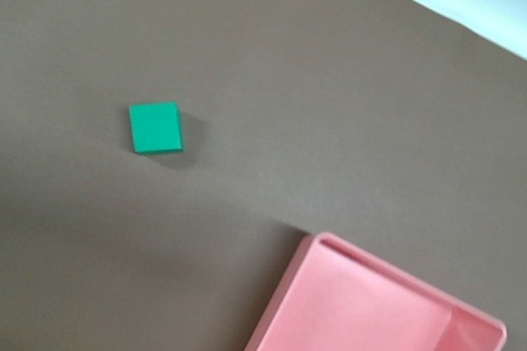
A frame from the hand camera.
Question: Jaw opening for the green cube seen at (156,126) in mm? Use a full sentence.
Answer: The breadth of the green cube seen at (156,126) is about 51 mm.

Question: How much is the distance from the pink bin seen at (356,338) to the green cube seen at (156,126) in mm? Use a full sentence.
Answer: From the pink bin seen at (356,338) to the green cube seen at (156,126) it is 348 mm.

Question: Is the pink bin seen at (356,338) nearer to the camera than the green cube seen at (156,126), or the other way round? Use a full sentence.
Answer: Of the green cube seen at (156,126) and the pink bin seen at (356,338), nearest the camera position is the green cube.

